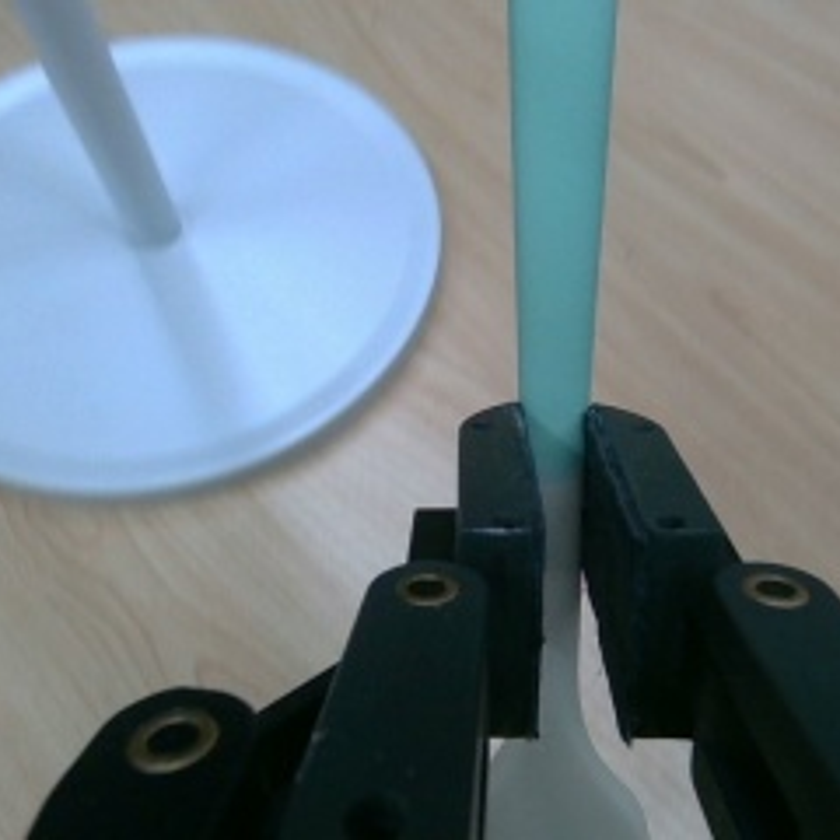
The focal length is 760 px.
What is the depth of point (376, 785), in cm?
4.9
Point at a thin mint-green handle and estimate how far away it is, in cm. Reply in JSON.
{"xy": [554, 320], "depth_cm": 9.0}
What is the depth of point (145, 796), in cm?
5.1
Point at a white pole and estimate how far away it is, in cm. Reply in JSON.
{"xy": [75, 57], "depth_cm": 20.8}
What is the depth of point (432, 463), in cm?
25.5
